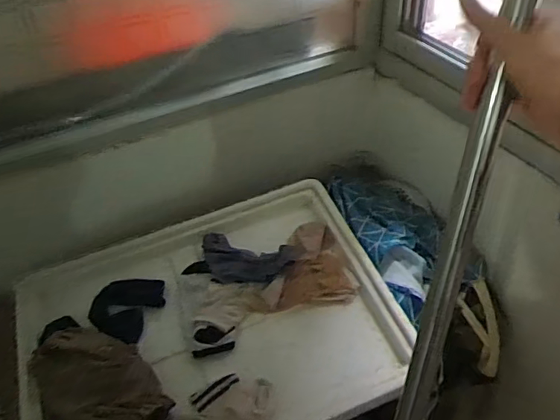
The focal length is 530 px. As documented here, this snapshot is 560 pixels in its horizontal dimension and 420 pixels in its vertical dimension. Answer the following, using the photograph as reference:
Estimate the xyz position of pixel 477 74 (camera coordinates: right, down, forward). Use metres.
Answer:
(0.153, -0.105, 0.408)

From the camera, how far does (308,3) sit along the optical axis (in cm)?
102.7

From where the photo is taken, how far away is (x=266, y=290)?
2.924 ft

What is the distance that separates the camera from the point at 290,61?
1.09 m

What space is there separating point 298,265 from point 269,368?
7.05 inches

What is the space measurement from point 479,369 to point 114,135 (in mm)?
823

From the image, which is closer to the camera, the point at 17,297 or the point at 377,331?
the point at 377,331

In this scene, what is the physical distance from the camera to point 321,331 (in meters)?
0.85

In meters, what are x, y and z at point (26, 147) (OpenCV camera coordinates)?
(-0.417, -0.103, 0.864)

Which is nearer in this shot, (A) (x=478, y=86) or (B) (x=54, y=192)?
(A) (x=478, y=86)

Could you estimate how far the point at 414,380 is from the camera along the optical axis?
483mm

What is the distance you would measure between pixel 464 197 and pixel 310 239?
0.55 meters

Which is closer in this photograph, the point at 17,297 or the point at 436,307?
the point at 436,307

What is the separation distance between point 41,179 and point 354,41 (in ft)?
2.23

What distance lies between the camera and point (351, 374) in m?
0.81

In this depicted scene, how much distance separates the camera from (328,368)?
2.675 ft

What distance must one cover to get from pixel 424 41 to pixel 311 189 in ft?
1.25

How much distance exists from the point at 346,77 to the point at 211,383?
2.297 ft

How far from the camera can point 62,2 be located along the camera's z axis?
2.720 ft

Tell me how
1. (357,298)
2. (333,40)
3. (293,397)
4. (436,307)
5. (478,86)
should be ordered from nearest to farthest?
(478,86), (436,307), (293,397), (357,298), (333,40)

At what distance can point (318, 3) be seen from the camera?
1034 millimetres

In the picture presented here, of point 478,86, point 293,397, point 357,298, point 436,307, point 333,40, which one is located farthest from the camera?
point 333,40

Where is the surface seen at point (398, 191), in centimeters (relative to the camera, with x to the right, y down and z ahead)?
(26.0, -4.2, 116.0)
